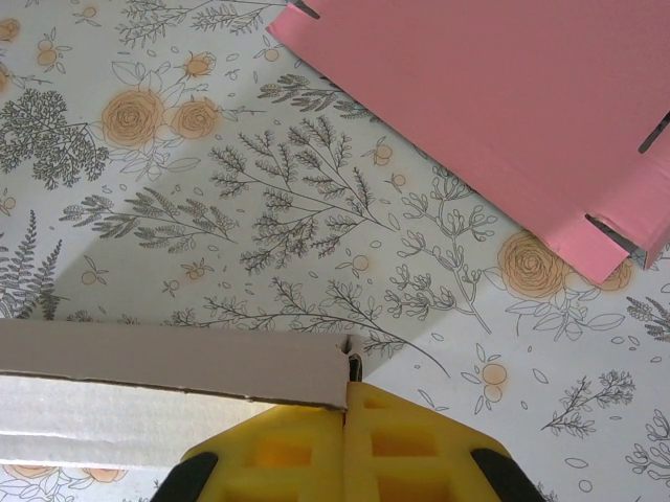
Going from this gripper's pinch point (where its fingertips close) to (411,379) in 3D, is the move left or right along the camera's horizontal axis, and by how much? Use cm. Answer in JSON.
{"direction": "right", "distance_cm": 3.9}

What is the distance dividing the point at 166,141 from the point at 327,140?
3.96 inches

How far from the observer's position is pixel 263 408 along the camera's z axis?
0.261 ft

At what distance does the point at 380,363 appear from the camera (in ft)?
0.73

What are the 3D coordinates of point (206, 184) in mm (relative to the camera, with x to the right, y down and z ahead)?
(-80, -40, 248)

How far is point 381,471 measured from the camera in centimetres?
5.9

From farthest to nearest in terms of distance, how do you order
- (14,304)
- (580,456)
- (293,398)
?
1. (14,304)
2. (580,456)
3. (293,398)

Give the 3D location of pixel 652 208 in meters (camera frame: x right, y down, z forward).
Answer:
(0.165, -0.022, 0.212)

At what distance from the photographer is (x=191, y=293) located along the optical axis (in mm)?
235

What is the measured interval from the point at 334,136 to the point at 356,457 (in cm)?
21.5

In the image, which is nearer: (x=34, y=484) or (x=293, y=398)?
(x=293, y=398)

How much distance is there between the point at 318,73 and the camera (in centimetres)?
26.1

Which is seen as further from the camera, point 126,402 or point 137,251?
point 137,251

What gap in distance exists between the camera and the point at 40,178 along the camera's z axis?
0.832 ft

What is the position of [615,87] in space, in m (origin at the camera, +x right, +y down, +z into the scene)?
(0.155, -0.091, 0.225)

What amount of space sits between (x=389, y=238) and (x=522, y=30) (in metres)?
0.14

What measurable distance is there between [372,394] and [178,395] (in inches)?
1.51

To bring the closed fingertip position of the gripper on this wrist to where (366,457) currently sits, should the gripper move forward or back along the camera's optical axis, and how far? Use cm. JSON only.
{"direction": "back", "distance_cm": 3.1}

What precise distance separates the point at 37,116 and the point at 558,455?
37.0 centimetres

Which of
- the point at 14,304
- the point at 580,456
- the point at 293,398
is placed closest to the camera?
the point at 293,398

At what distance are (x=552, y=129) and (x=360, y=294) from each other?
0.14 m

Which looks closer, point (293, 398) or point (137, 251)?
point (293, 398)

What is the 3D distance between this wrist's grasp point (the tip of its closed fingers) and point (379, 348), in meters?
0.13

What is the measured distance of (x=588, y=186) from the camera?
0.22m

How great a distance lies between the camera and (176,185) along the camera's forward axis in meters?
0.25

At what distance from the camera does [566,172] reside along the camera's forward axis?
22.2cm

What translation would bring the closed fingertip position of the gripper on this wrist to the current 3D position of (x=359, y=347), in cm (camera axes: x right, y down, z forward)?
(1.1, 1.8, 13.2)
